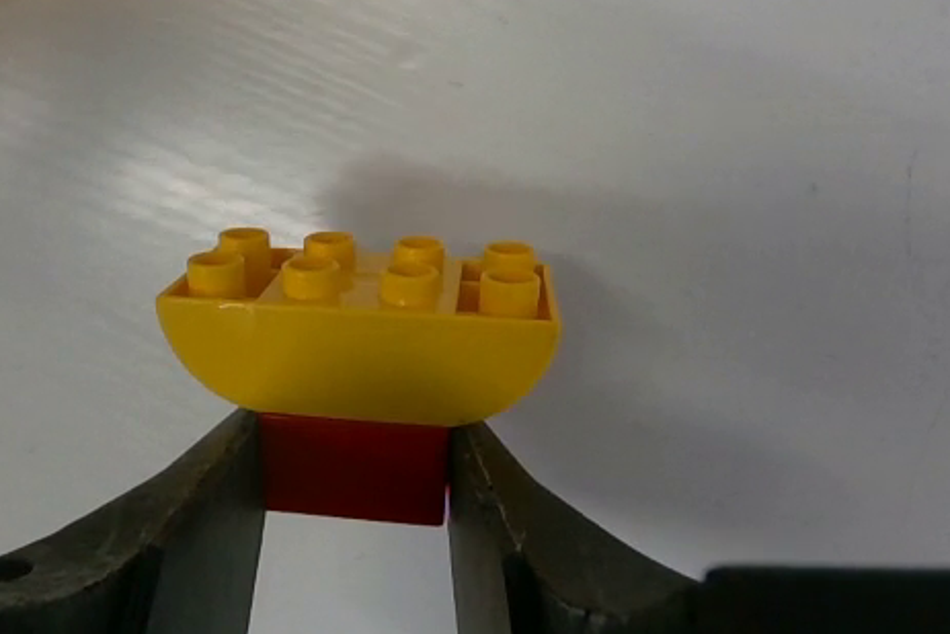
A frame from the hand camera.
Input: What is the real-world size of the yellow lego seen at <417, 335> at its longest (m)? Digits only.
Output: 0.061
